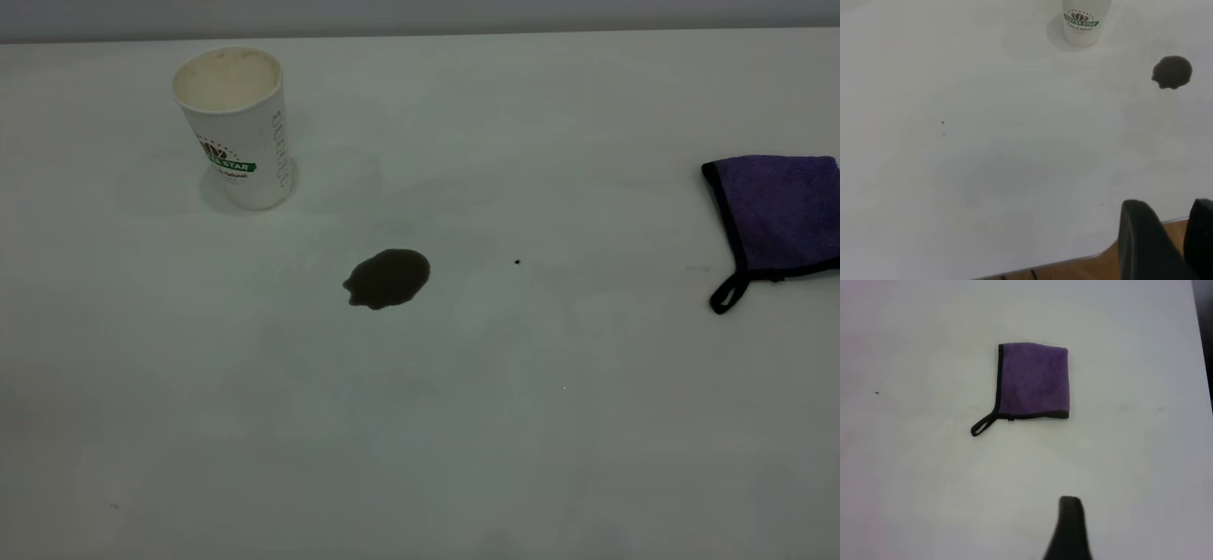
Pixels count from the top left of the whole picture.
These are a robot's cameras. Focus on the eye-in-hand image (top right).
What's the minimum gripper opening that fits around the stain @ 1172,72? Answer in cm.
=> 6.1 centimetres
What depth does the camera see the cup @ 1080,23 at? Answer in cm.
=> 54.6 centimetres
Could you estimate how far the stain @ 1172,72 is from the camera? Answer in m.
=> 0.571 metres
